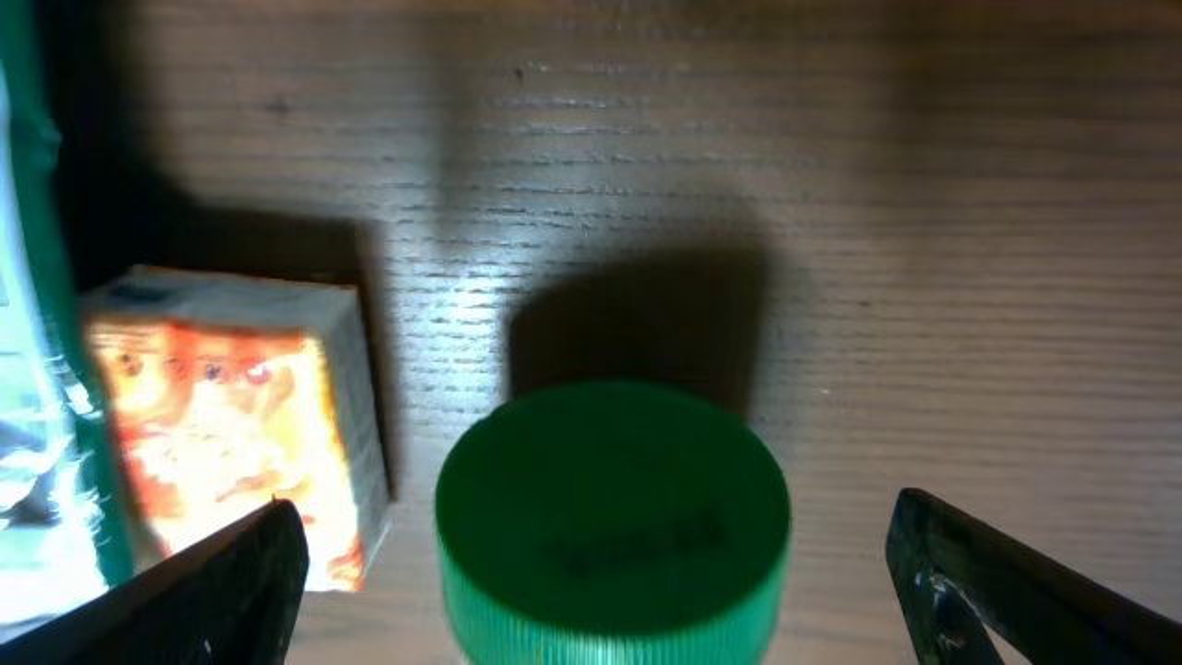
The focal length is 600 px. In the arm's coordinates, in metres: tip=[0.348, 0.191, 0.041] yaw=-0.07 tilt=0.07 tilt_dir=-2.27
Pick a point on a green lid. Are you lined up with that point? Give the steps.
Green lid: at (614, 490)
Going straight down, the gripper lands at: (584, 539)
Error right in the image ≈ 0.004 m
Error up in the image ≈ -0.003 m
Image right, in the arm's axes = (cos(yaw), sin(yaw)) = (cos(-0.07), sin(-0.07)) = (0.998, -0.070)
Image up, in the arm's axes = (-sin(yaw), cos(yaw)) = (0.070, 0.998)
Move = error right · image right + error up · image up = 0.004 · (0.998, -0.070) + (-0.003) · (0.070, 0.998) = (0.004, -0.003) m
New position = tip + move = (0.348, 0.191) + (0.004, -0.003) = (0.352, 0.188) m
Distance to move = √(0.004² + (-0.003)²) = 0.005 m
Lined up (within 0.02 m)? 0.005 < 0.02, so yes
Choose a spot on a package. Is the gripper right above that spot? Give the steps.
Package: at (228, 351)
Going straight down, the gripper lands at: (584, 539)
Error right in the image ≈ -0.068 m
Error up in the image ≈ 0.019 m
Image right, in the arm's axes = (cos(yaw), sin(yaw)) = (cos(-0.07), sin(-0.07)) = (0.998, -0.070)
Image up, in the arm's axes = (-sin(yaw), cos(yaw)) = (0.070, 0.998)
Move = error right · image right + error up · image up = -0.068 · (0.998, -0.070) + 0.019 · (0.070, 0.998) = (-0.067, 0.024) m
New position = tip + move = (0.348, 0.191) + (-0.067, 0.024) = (0.281, 0.215) m
Distance to move = √((-0.067)² + 0.024²) = 0.071 m
Lined up (within 0.02 m)? 0.071 ≥ 0.02, so no
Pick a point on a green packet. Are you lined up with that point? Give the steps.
Green packet: at (63, 529)
Going straight down, the gripper lands at: (584, 539)
Error right in the image ≈ -0.106 m
Error up in the image ≈ -0.016 m
Image right, in the arm's axes = (cos(yaw), sin(yaw)) = (cos(-0.07), sin(-0.07)) = (0.998, -0.070)
Image up, in the arm's axes = (-sin(yaw), cos(yaw)) = (0.070, 0.998)
Move = error right · image right + error up · image up = -0.106 · (0.998, -0.070) + (-0.016) · (0.070, 0.998) = (-0.107, -0.009) m
New position = tip + move = (0.348, 0.191) + (-0.107, -0.009) = (0.241, 0.182) m
Distance to move = √((-0.107)² + (-0.009)²) = 0.107 m
Lined up (within 0.02 m)? 0.107 ≥ 0.02, so no
